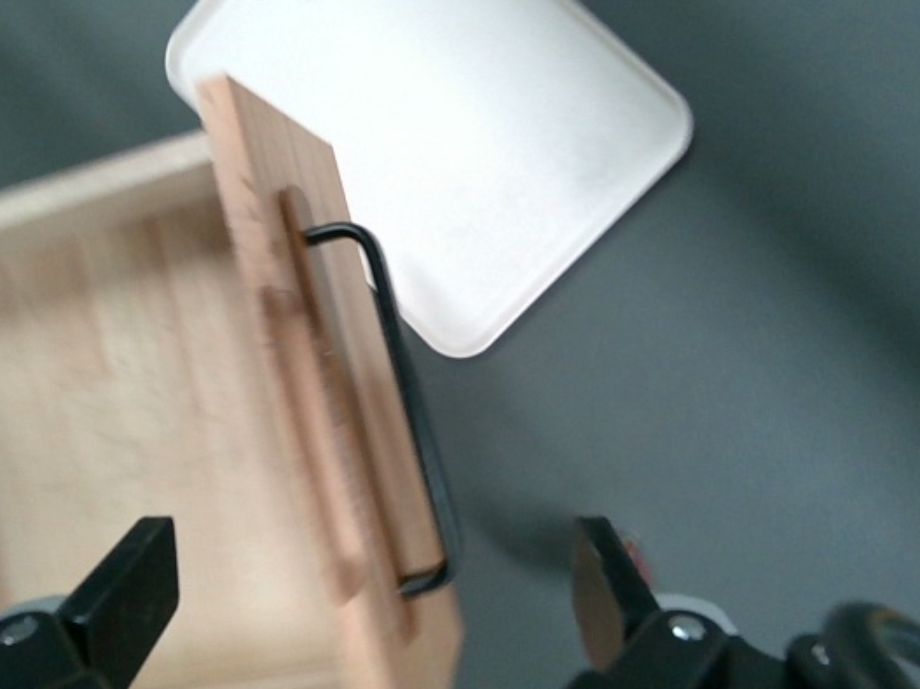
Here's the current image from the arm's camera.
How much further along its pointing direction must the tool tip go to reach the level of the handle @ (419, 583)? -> Approximately 81 mm.
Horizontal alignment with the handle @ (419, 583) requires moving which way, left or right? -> Right.
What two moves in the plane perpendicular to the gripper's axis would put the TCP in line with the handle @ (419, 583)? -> Right: 13 mm, then down: 62 mm.
